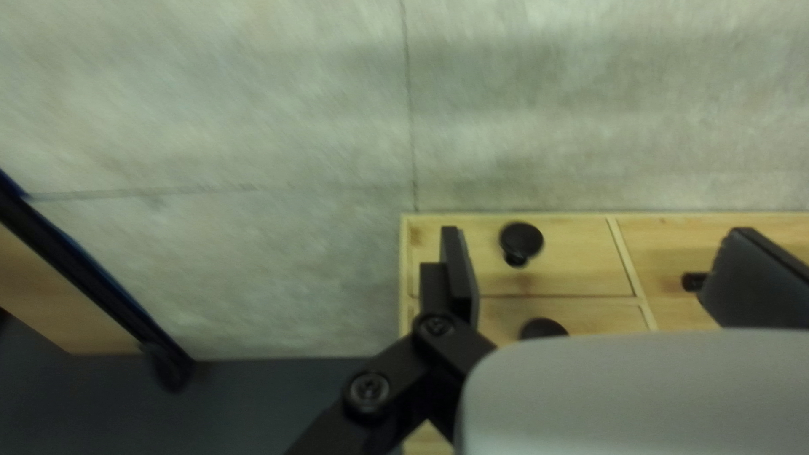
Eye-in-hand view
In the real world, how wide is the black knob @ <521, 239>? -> 3.1 cm
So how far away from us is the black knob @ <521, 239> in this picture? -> 31.7 cm
